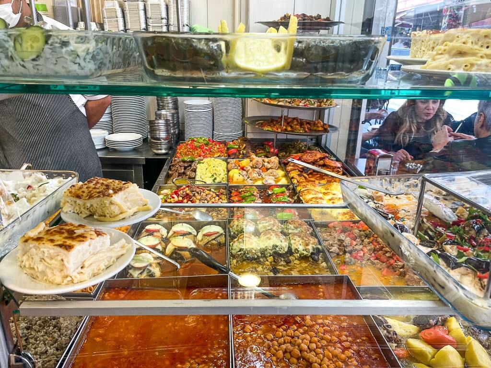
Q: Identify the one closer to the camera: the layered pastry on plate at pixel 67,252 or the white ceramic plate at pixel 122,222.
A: the layered pastry on plate
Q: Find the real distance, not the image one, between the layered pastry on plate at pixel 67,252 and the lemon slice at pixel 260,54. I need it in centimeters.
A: approx. 40.8 centimeters
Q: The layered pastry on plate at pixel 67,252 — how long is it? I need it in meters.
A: approx. 0.170 meters
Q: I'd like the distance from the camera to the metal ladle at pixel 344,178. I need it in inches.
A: approx. 40.9 inches
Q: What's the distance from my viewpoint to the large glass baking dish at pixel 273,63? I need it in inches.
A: approx. 26.0 inches
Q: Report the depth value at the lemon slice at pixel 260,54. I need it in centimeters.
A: approx. 65.4 centimeters
